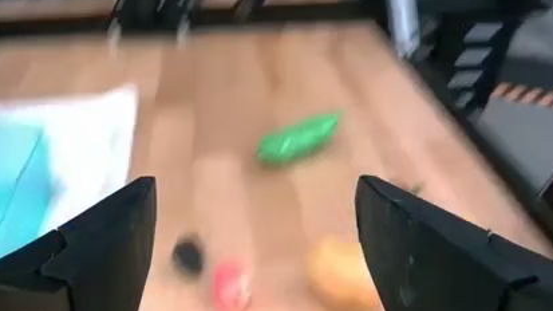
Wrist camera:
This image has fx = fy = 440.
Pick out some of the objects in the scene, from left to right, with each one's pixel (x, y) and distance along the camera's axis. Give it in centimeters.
- small black object: [188, 254]; 32.5 cm
- green vegetable: [291, 144]; 42.2 cm
- yellow lemon: [338, 272]; 29.3 cm

